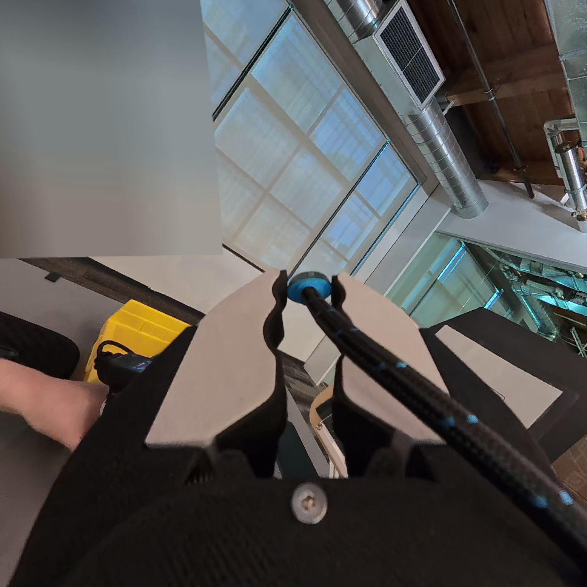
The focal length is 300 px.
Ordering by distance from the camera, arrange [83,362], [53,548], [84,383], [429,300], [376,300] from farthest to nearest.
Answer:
[429,300], [83,362], [84,383], [376,300], [53,548]

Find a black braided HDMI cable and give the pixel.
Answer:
(441, 419)

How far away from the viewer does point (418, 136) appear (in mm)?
2752

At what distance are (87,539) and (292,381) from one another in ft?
11.201

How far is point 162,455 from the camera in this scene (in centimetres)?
6.3

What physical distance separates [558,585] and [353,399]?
0.135 feet

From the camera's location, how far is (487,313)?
2.023 ft

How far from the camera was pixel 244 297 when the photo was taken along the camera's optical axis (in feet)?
0.363

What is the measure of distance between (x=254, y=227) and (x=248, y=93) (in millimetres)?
1195

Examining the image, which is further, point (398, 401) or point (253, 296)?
point (253, 296)

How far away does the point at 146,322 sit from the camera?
63.0 cm

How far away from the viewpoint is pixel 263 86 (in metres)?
2.766

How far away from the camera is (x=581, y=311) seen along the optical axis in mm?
3618

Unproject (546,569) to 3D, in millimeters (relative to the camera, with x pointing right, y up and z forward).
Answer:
(37, -40, 42)

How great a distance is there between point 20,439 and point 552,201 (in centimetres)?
380.0

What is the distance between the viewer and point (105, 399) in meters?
0.334

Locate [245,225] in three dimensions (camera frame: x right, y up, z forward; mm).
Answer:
(-482, 709, 3176)

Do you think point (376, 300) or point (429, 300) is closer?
point (376, 300)

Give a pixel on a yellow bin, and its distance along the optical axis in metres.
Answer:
(135, 332), 0.628 metres
